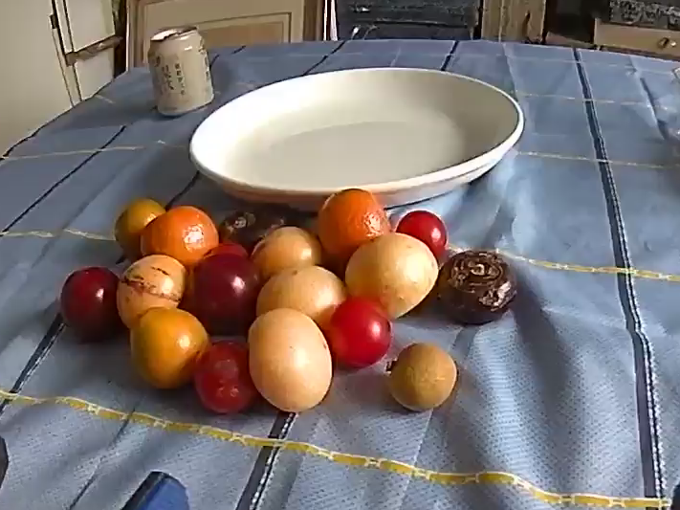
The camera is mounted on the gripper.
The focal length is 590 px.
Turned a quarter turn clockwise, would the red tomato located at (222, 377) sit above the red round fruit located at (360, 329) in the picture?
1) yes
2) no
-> 1
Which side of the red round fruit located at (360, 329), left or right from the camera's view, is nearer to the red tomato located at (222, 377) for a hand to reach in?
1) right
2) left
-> 2
